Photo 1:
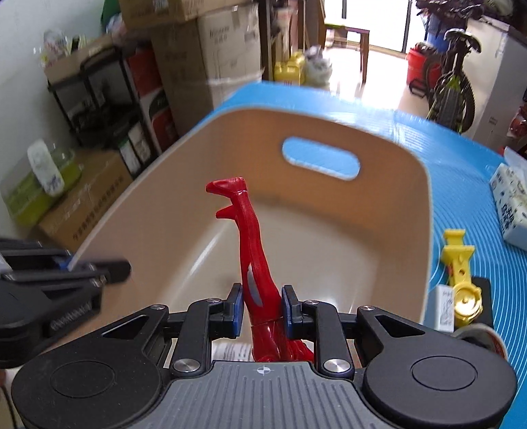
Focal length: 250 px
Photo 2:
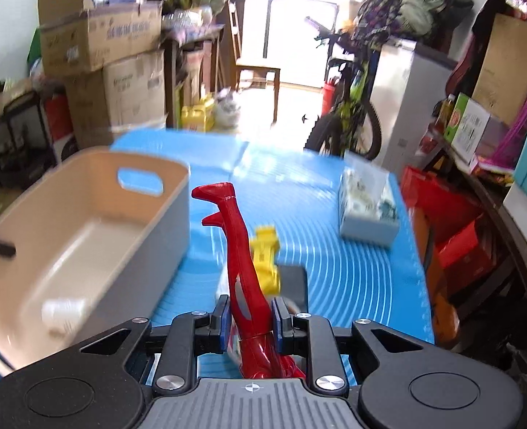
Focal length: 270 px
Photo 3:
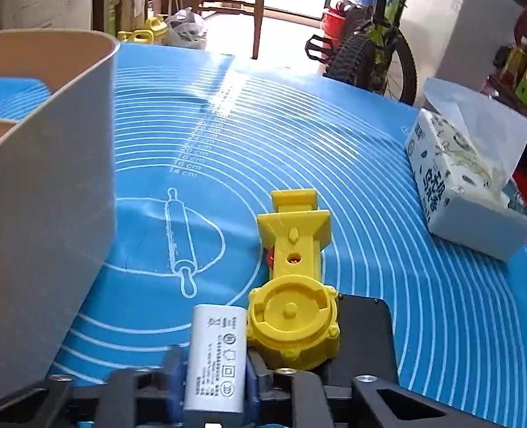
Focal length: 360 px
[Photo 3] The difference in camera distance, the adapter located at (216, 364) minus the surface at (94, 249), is -4.5 centimetres.
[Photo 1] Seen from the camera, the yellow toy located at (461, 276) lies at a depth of 20.8 centimetres.
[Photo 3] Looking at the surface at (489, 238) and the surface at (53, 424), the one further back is the surface at (489, 238).
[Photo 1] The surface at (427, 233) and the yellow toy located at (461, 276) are 13.9 centimetres apart.
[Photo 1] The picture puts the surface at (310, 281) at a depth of 24.3 centimetres.
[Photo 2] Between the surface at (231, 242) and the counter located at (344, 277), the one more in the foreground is the surface at (231, 242).
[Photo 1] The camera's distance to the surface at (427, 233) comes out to 13.8 centimetres.
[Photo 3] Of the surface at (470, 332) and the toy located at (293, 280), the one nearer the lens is the toy located at (293, 280).
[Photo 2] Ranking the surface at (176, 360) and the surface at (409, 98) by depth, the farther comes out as the surface at (409, 98).
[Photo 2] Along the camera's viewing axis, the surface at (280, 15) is 240.7 centimetres out.
